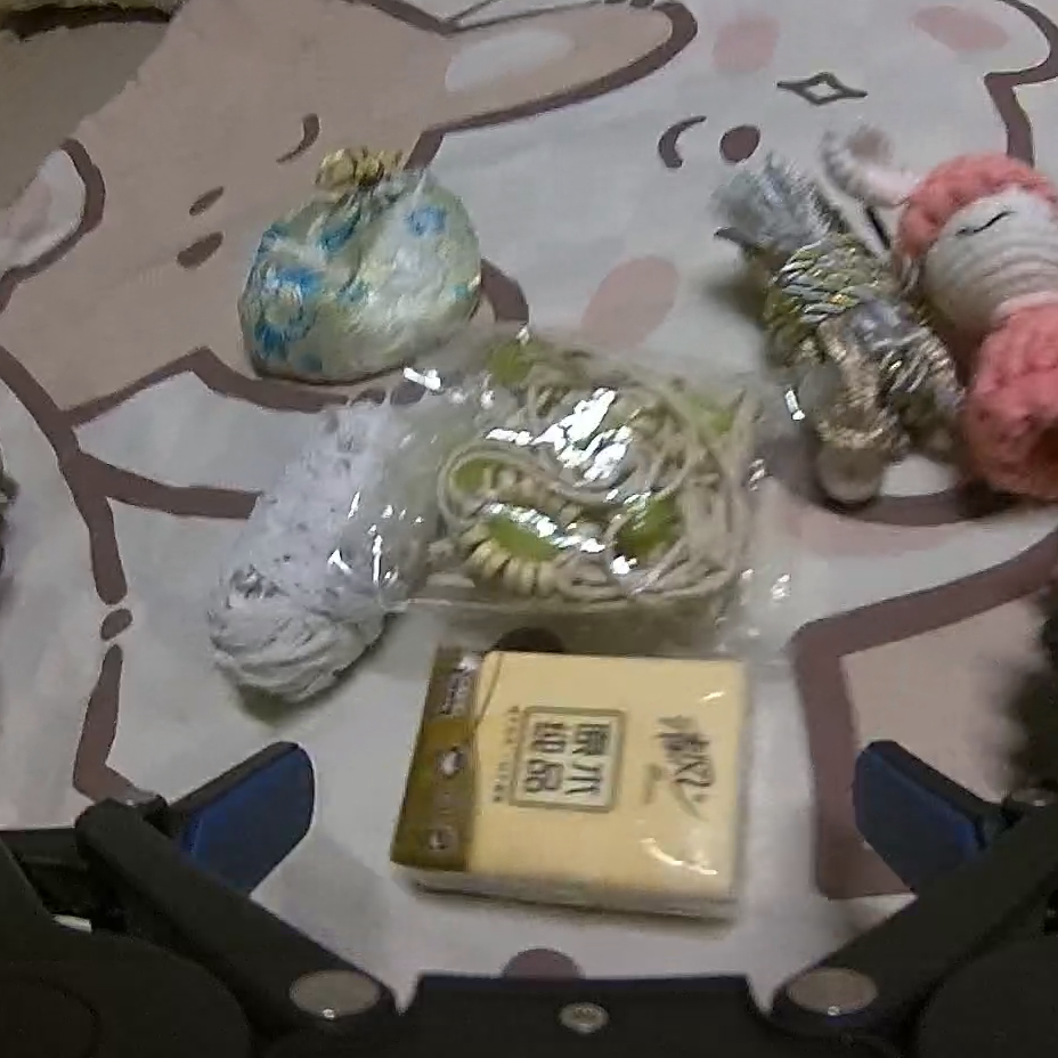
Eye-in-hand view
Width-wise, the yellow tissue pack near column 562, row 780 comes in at 72 mm.
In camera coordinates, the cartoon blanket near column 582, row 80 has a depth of 346 mm.
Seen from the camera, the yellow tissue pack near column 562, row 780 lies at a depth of 173 mm.
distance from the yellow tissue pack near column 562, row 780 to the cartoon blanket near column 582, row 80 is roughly 311 mm
